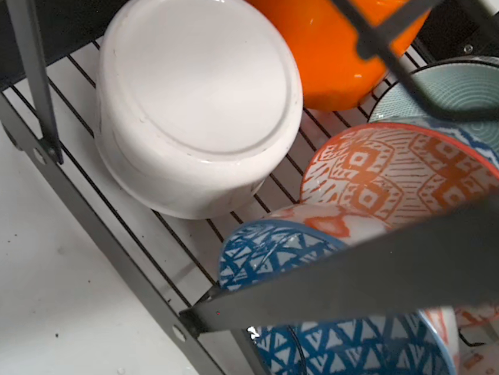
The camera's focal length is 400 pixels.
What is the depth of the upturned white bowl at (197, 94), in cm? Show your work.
Actual size: about 9.8 cm
Opposite edges: (96, 96), (303, 106)
Size in the image = sqrt((303 - 96)^2 + (106 - 96)^2) = 207 px
Distance = focal length * actual size / size in the image = 400 * 9.8 / 207 = 18.9 cm
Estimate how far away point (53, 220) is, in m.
0.225
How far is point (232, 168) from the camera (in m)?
0.179
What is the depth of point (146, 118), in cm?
17.3
